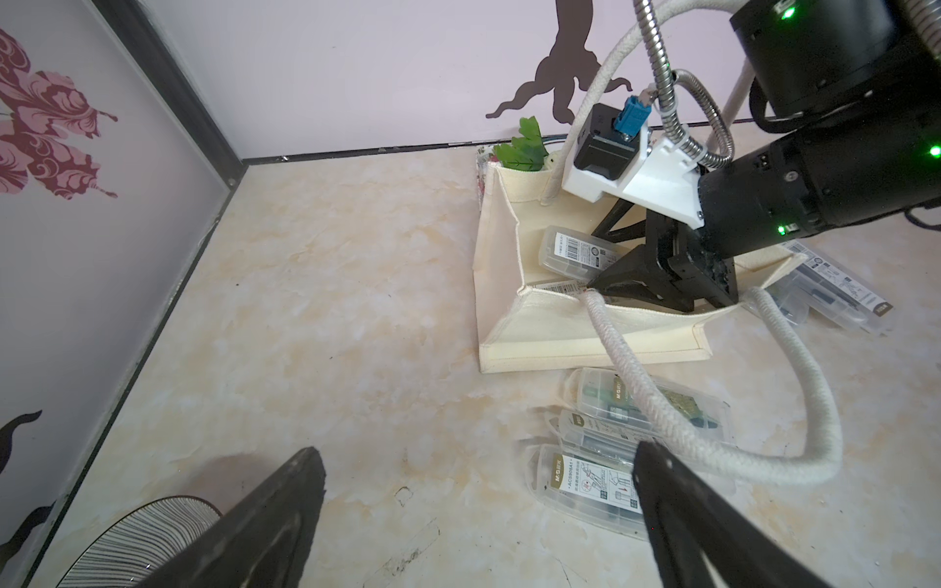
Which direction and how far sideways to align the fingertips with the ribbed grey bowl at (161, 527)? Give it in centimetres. left 21.8
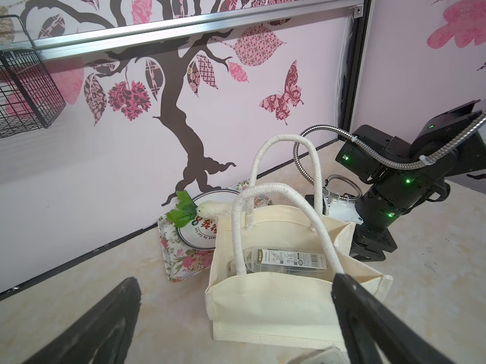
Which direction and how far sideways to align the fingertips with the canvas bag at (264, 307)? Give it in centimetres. right 4.2
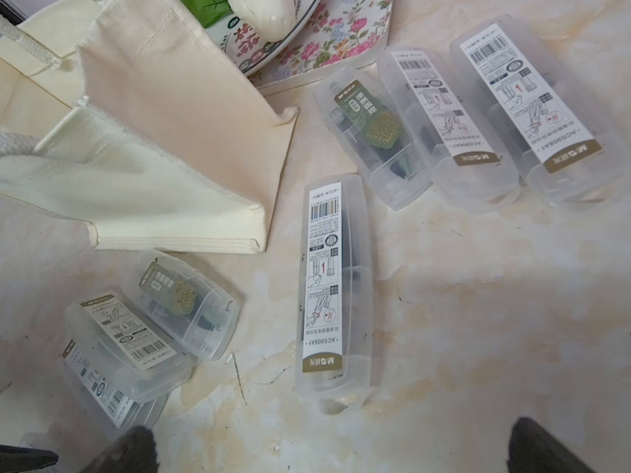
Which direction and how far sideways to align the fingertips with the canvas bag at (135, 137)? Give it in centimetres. left 10.7
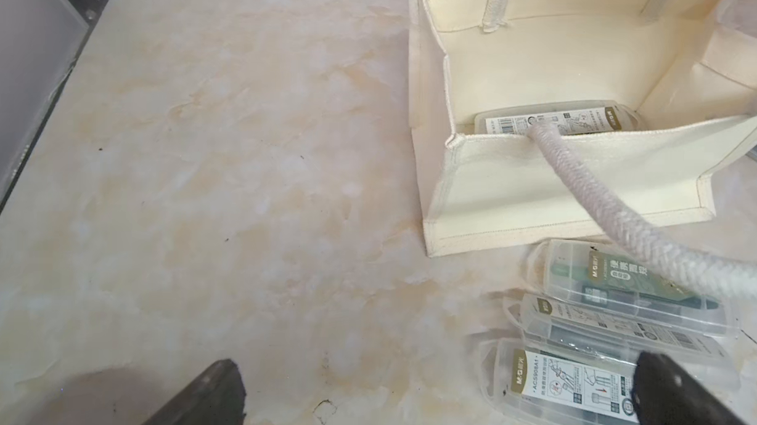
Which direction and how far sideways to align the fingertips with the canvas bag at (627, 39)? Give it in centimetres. right 14.9
